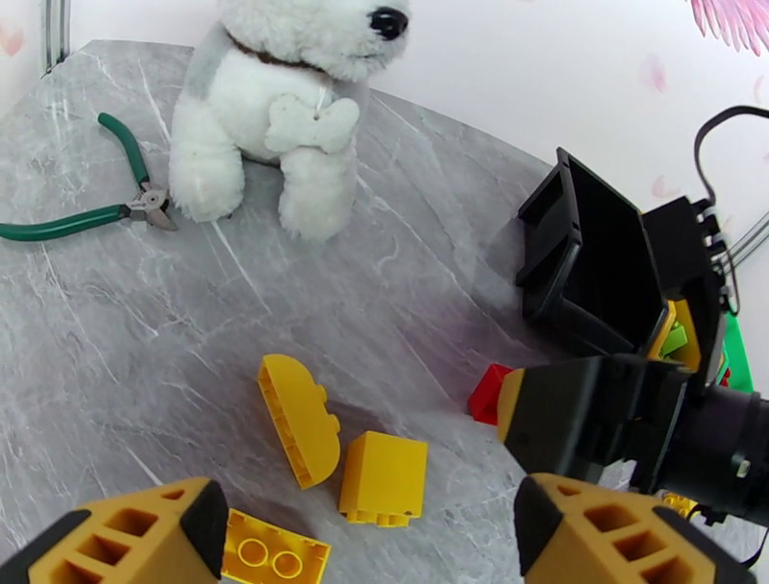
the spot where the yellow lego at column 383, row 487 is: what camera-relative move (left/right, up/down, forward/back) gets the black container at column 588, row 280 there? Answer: 214 mm left, then 105 mm down, then 196 mm back
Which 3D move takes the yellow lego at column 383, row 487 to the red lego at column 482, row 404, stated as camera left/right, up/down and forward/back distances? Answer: 61 mm right, then 22 mm up, then 63 mm forward
